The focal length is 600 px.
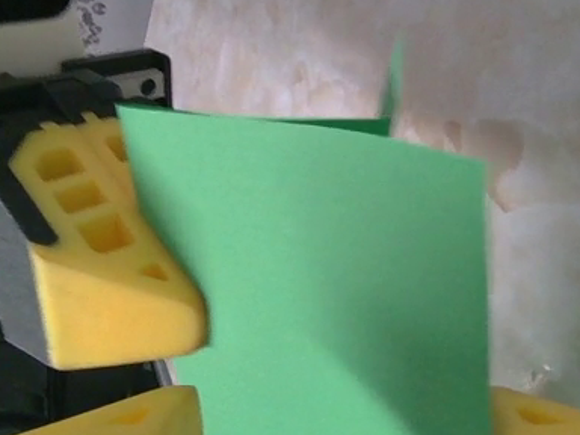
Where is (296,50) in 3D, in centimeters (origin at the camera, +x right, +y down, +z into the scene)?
(0.4, -9.4, 33.2)

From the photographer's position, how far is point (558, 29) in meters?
0.18

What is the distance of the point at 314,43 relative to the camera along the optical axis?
12.40 inches

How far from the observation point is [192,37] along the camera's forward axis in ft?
1.64

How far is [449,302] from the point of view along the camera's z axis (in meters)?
0.08

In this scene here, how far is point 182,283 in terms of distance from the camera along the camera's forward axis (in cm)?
13.3

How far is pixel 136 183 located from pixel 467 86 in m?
0.13

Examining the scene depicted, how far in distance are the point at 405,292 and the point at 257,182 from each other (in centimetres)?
3.4

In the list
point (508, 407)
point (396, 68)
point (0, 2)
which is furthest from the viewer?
point (396, 68)

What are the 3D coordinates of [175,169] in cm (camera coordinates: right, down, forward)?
(-2.3, -1.0, 12.3)

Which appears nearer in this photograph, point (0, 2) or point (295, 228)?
point (295, 228)

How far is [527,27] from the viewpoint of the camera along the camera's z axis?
0.19 m

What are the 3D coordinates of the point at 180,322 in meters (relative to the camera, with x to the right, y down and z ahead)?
(-0.024, 0.023, 0.133)

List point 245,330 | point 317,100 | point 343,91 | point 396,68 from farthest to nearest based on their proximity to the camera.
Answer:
point 317,100
point 343,91
point 396,68
point 245,330

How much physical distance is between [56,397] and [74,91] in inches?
15.29

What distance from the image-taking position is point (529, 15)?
18.8cm

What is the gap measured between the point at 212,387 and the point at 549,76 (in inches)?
5.34

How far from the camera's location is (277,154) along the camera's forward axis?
0.313 ft

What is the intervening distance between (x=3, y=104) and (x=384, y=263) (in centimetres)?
12.2

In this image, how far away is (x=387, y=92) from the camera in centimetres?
25.0

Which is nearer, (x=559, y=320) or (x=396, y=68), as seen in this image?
(x=559, y=320)

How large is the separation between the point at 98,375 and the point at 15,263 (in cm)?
39.4
